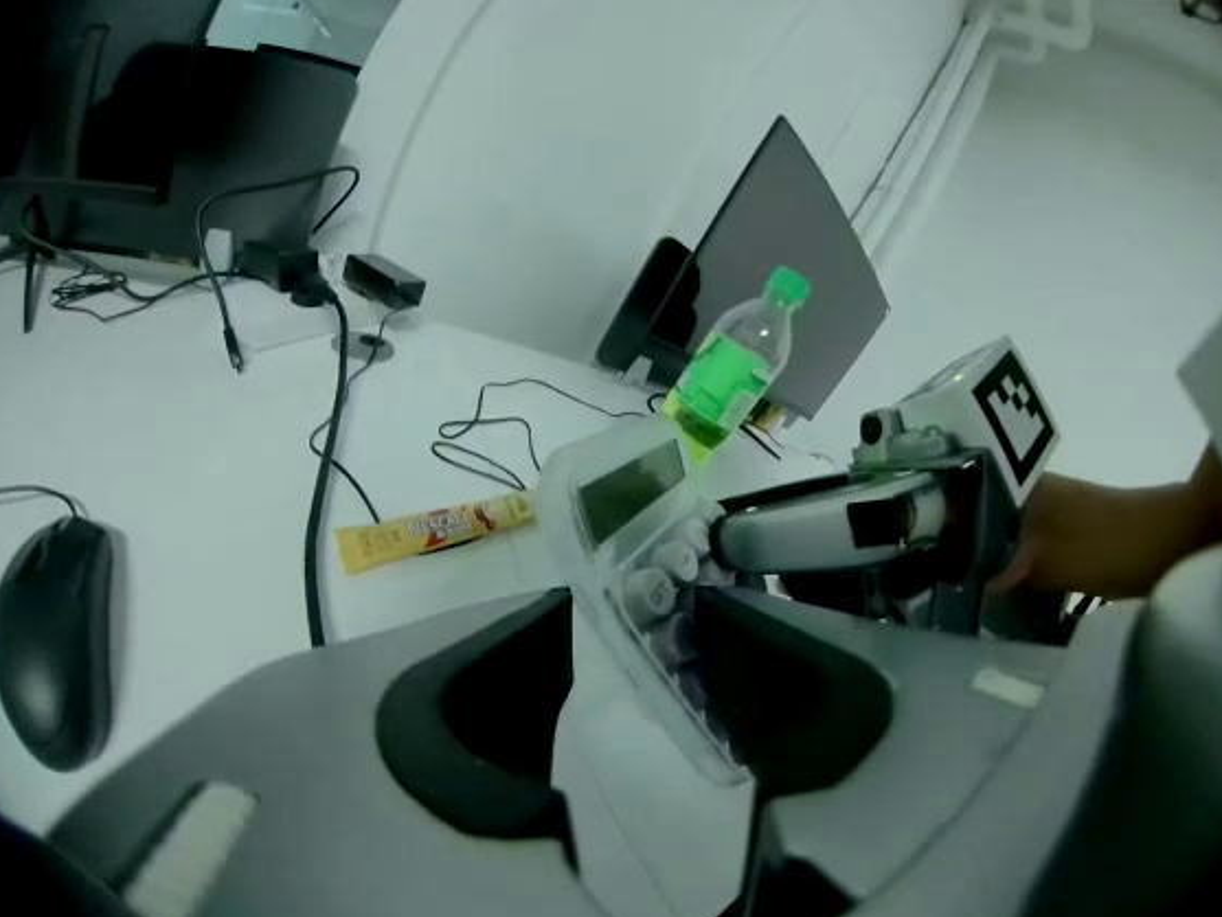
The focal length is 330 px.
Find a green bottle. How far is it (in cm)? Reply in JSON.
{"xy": [742, 354], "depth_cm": 22.3}
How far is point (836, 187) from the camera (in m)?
0.69
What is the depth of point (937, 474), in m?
0.11
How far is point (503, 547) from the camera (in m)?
0.20
